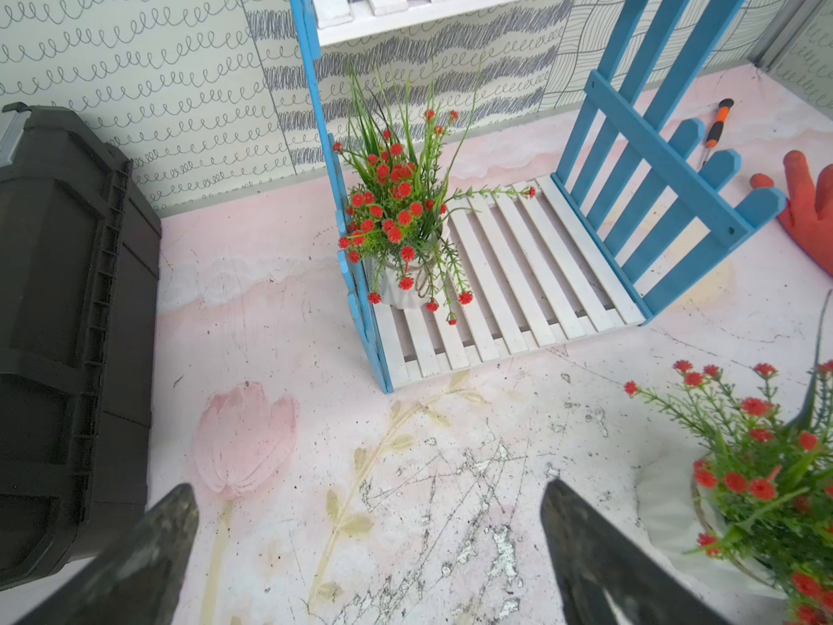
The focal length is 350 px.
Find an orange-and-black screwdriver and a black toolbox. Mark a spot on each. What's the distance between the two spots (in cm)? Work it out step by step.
Orange-and-black screwdriver: pixel (725, 105), depth ~ 50.5 cm
Black toolbox: pixel (13, 394), depth ~ 23.5 cm
Difference in the image plane ~ 82.1 cm
Depth difference = 50.5 - 23.5 = 27.0 cm
Straight-line distance = sqrt(difference in the image plane**2 + depth difference**2) = sqrt(82.1**2 + 27.0**2) = 86.4 cm
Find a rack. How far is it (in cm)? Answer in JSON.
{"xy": [544, 270], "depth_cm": 39.4}
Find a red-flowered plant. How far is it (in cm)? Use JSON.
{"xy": [777, 472], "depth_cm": 17.7}
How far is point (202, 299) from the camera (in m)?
0.446
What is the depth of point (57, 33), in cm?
36.3
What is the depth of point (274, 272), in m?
0.456
